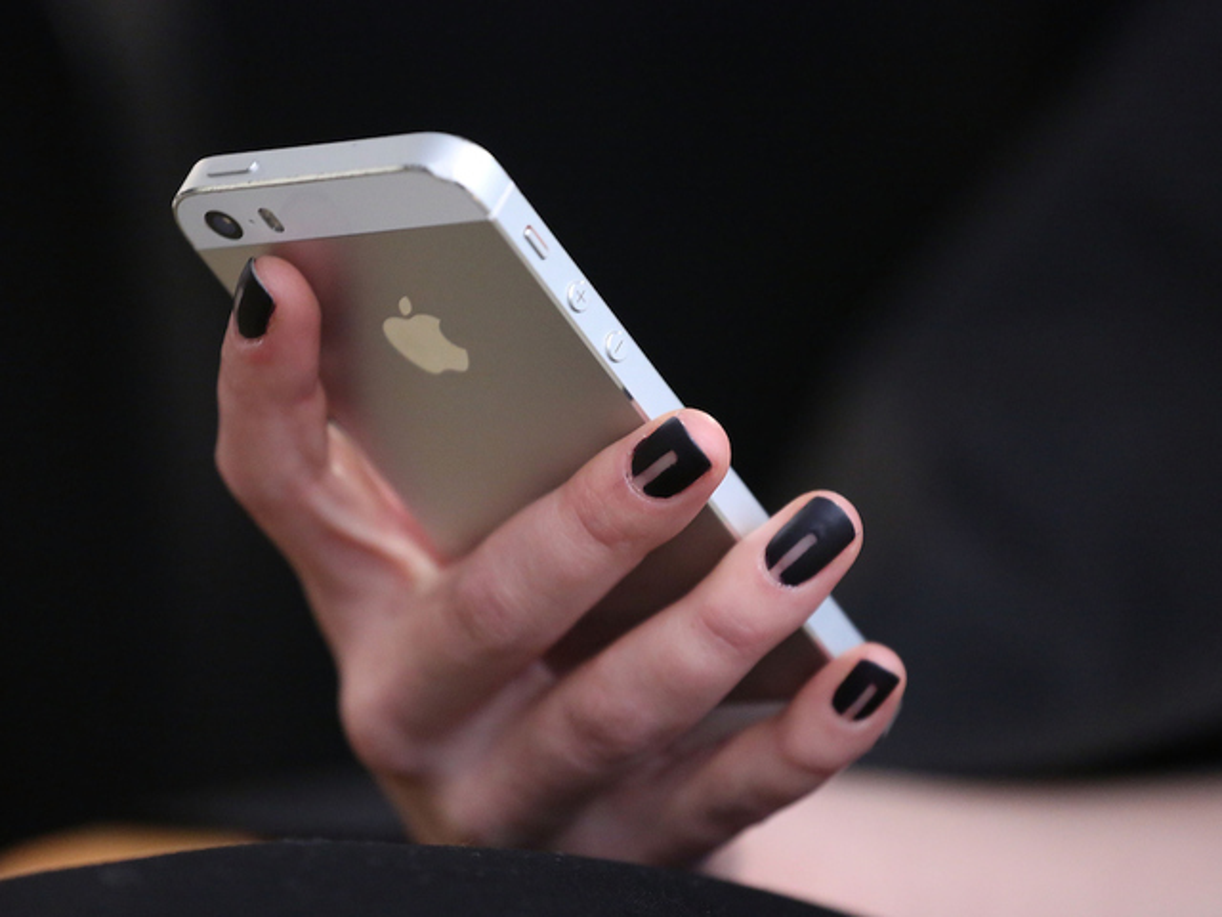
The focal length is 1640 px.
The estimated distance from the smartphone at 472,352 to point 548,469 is 2.6 cm.
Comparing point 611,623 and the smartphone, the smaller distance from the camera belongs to the smartphone.
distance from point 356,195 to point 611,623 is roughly 10.3 cm
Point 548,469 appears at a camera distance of 26.8 cm.
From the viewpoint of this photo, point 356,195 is 23.0 cm away.
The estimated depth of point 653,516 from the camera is 24.7 cm.
